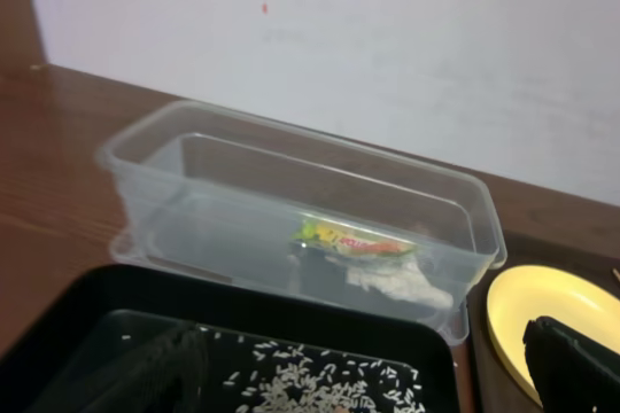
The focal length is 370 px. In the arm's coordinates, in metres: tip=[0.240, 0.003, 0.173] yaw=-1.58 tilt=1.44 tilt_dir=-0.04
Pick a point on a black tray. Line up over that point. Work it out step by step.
Black tray: pixel (116, 288)
Where the gripper would land: below the picture
Error right in the picture ~ -0.145 m
Error up in the picture ~ 0.129 m
Picture right, in the arm's axes = (cos(yaw), sin(yaw)) = (cos(-1.58), sin(-1.58)) = (-0.009, -1.000)
Picture up, in the arm's axes = (-sin(yaw), cos(yaw)) = (1.000, -0.009)
Move = error right * picture right + error up * picture up = -0.145 * (-0.009, -1.000) + 0.129 * (1.000, -0.009) = (0.130, 0.144) m
New position = tip + move = (0.240, 0.003) + (0.130, 0.144) = (0.370, 0.147) m
Distance to move = sqrt(0.130**2 + 0.144**2) = 0.194 m
Lined up before the move (within 0.02 m)? 0.194 >= 0.02, so no
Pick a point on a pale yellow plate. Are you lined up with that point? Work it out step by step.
Pale yellow plate: pixel (535, 291)
Where the gripper would land: below the picture
Error right in the picture ~ 0.232 m
Error up in the picture ~ 0.220 m
Picture right, in the arm's axes = (cos(yaw), sin(yaw)) = (cos(-1.58), sin(-1.58)) = (-0.009, -1.000)
Picture up, in the arm's axes = (-sin(yaw), cos(yaw)) = (1.000, -0.009)
Move = error right * picture right + error up * picture up = 0.232 * (-0.009, -1.000) + 0.220 * (1.000, -0.009) = (0.218, -0.234) m
New position = tip + move = (0.240, 0.003) + (0.218, -0.234) = (0.458, -0.231) m
Distance to move = sqrt(0.218**2 + (-0.234)**2) = 0.320 m
Lined up (within 0.02 m)? 0.320 >= 0.02, so no
